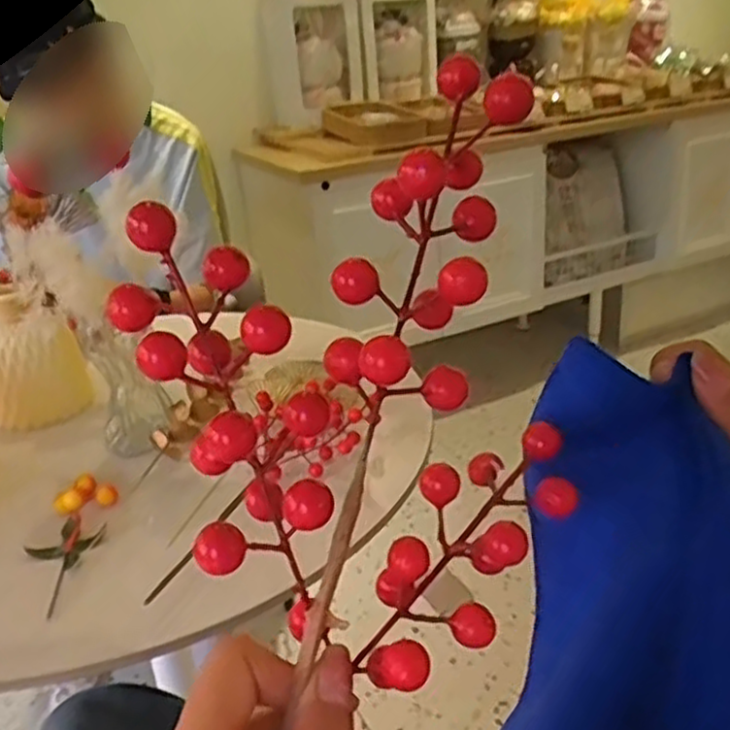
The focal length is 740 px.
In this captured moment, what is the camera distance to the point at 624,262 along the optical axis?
243.4 cm

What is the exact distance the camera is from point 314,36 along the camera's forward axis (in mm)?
2110

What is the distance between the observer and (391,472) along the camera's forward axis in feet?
3.444

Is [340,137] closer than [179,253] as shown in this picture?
No

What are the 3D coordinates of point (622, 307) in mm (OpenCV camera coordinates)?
(903, -203, 2588)

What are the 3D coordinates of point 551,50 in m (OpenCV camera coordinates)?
(0.643, -1.080, 2.523)

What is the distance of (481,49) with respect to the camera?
227.7 centimetres

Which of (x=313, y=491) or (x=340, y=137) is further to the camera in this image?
(x=340, y=137)

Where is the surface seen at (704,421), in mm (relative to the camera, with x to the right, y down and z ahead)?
(118, 20, 258)

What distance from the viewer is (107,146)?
2.568 feet

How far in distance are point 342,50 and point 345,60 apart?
28 millimetres

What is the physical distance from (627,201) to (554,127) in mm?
492

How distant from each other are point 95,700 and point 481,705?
84.9cm

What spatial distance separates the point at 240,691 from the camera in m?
0.212

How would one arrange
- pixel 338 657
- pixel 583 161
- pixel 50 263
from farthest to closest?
pixel 583 161 > pixel 50 263 > pixel 338 657

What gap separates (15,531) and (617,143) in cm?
229.6

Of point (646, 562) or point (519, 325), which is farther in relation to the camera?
point (519, 325)

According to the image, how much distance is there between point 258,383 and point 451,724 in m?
0.733

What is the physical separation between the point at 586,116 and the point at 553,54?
0.416m

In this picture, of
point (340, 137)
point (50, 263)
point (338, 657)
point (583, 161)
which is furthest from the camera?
point (583, 161)

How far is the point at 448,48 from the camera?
2356 millimetres

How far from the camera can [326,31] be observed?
6.933 ft

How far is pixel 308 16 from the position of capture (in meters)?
2.100
